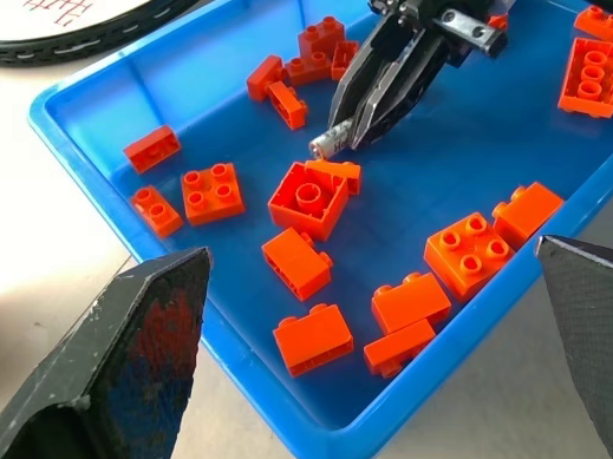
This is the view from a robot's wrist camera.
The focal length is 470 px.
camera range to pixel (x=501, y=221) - 21.3 cm
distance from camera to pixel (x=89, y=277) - 24.3 cm
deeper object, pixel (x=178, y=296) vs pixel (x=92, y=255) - Pixel (x=92, y=255)
